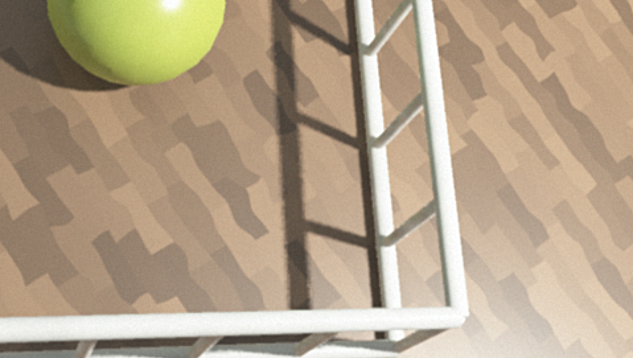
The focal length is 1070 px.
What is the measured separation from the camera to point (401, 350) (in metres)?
0.484

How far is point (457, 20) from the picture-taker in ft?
1.862

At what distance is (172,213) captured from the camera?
491 millimetres

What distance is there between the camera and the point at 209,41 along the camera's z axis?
1.557 ft

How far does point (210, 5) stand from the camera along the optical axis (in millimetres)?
463

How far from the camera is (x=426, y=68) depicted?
1.494ft

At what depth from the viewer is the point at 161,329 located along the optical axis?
39.0cm
